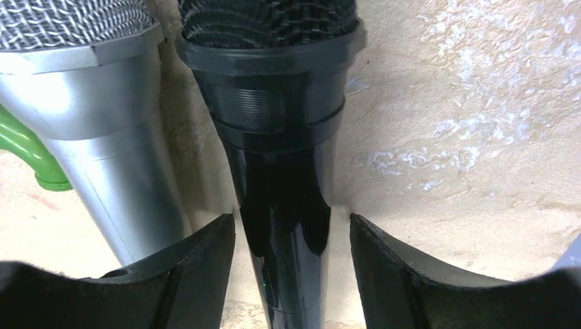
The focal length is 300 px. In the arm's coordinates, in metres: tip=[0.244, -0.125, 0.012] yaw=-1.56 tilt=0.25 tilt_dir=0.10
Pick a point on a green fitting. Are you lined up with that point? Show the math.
Green fitting: pixel (20, 142)
Where the gripper would land: (292, 221)
Gap right in the picture ≈ -0.101 m
Gap up in the picture ≈ 0.050 m
Picture right, in the arm's axes = (cos(yaw), sin(yaw)) = (cos(-1.56), sin(-1.56)) = (0.011, -1.000)
Picture up, in the arm's axes = (-sin(yaw), cos(yaw)) = (1.000, 0.011)
Move = gap right * picture right + gap up * picture up = -0.101 * (0.011, -1.000) + 0.050 * (1.000, 0.011) = (0.049, 0.102) m
New position = tip + move = (0.244, -0.125) + (0.049, 0.102) = (0.293, -0.023) m
Distance to move = sqrt(0.049^2 + 0.102^2) = 0.113 m
Lined up (within 0.02 m)? 0.113 >= 0.02, so no
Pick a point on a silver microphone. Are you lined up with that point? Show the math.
Silver microphone: pixel (81, 75)
Where the gripper would land: (292, 221)
Gap right in the picture ≈ -0.050 m
Gap up in the picture ≈ 0.082 m
Picture right, in the arm's axes = (cos(yaw), sin(yaw)) = (cos(-1.56), sin(-1.56)) = (0.011, -1.000)
Picture up, in the arm's axes = (-sin(yaw), cos(yaw)) = (1.000, 0.011)
Move = gap right * picture right + gap up * picture up = -0.050 * (0.011, -1.000) + 0.082 * (1.000, 0.011) = (0.081, 0.051) m
New position = tip + move = (0.244, -0.125) + (0.081, 0.051) = (0.325, -0.074) m
Distance to move = sqrt(0.081^2 + 0.051^2) = 0.096 m
Lined up (within 0.02 m)? 0.096 >= 0.02, so no
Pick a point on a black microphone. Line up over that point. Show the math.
Black microphone: pixel (267, 51)
Where the gripper would land: (292, 221)
Gap right in the picture ≈ -0.005 m
Gap up in the picture ≈ 0.086 m
Picture right, in the arm's axes = (cos(yaw), sin(yaw)) = (cos(-1.56), sin(-1.56)) = (0.011, -1.000)
Picture up, in the arm's axes = (-sin(yaw), cos(yaw)) = (1.000, 0.011)
Move = gap right * picture right + gap up * picture up = -0.005 * (0.011, -1.000) + 0.086 * (1.000, 0.011) = (0.086, 0.006) m
New position = tip + move = (0.244, -0.125) + (0.086, 0.006) = (0.330, -0.119) m
Distance to move = sqrt(0.086^2 + 0.006^2) = 0.086 m
Lined up to begin with (within 0.02 m)? 0.086 >= 0.02, so no
